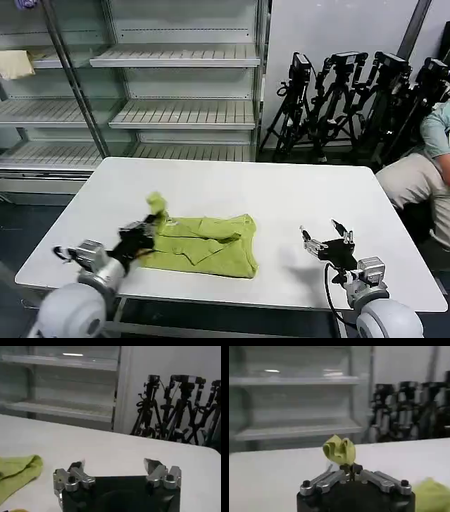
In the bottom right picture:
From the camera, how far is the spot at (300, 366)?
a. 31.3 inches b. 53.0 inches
b. 53.0 inches

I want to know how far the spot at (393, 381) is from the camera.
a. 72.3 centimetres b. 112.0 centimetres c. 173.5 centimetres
c. 173.5 centimetres

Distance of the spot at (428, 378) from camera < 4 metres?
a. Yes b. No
a. Yes

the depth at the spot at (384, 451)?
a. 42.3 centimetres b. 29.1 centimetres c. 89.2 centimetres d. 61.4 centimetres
d. 61.4 centimetres

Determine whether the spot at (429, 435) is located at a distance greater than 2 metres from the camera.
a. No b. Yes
a. No

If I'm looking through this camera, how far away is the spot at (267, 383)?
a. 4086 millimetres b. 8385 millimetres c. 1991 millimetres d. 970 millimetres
d. 970 millimetres

